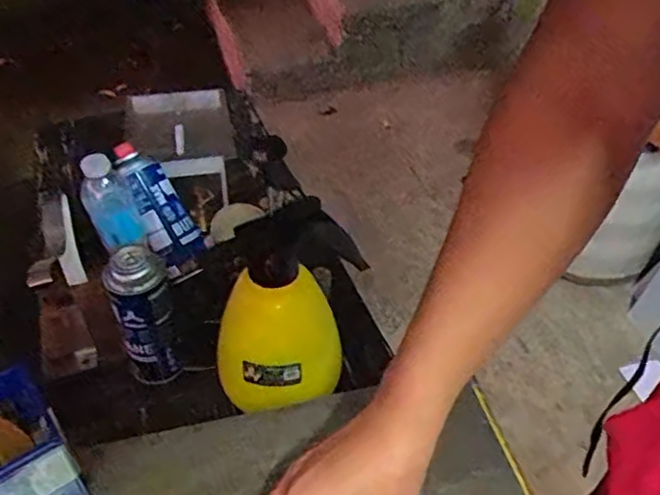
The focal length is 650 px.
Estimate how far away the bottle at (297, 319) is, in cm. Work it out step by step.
Endpoints: (311, 197), (274, 408)
Physical size ≈ 22.7 cm
Size in the image = √((311 − 274)² + (408 − 197)²) = 214 px
Distance = focal length × physical size / size in the image = 650 × 22.7 / 214 = 68.9 cm
